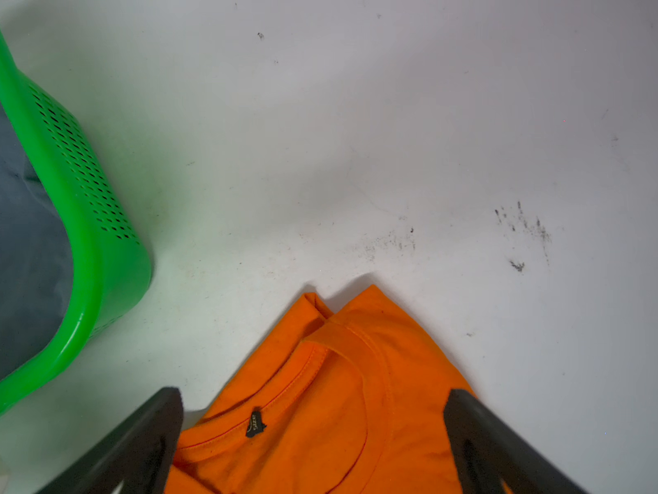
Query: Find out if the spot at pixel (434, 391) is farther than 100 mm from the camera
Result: Yep.
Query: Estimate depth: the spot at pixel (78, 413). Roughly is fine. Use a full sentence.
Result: The spot at pixel (78, 413) has a depth from the camera of 229 mm.
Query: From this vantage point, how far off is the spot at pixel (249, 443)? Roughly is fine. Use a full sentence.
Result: The spot at pixel (249, 443) is at a depth of 216 mm.
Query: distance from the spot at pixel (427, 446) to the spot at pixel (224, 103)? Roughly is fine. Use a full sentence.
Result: The spot at pixel (427, 446) and the spot at pixel (224, 103) sit about 303 mm from each other.
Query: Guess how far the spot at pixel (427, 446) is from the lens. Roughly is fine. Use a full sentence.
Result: The camera sees the spot at pixel (427, 446) at a depth of 202 mm.
